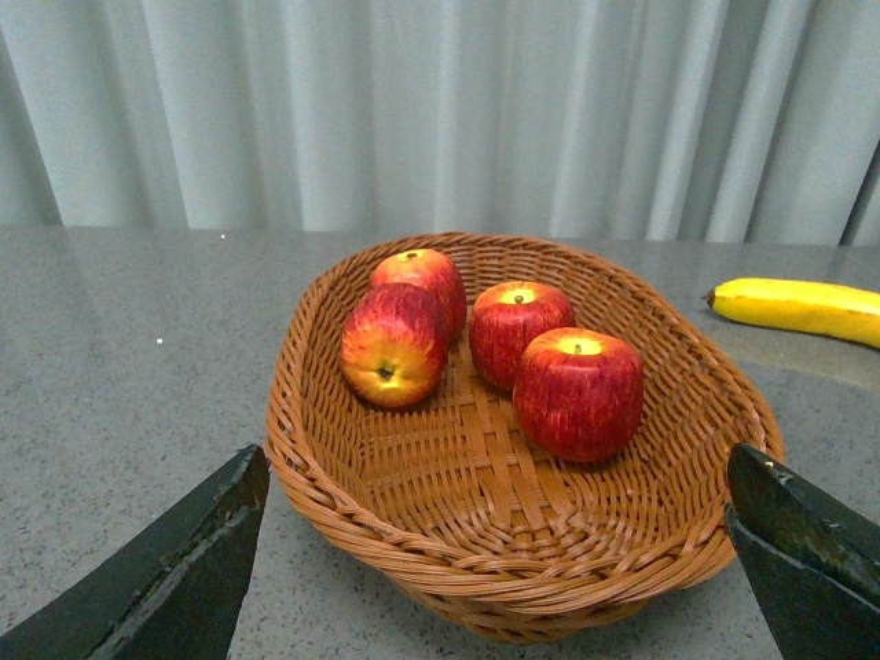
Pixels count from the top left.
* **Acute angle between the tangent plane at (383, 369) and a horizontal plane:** 88°
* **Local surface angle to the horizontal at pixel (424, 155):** 90°
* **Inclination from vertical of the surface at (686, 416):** 30°
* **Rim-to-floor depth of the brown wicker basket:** 5.9 centimetres
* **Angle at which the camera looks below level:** 29°
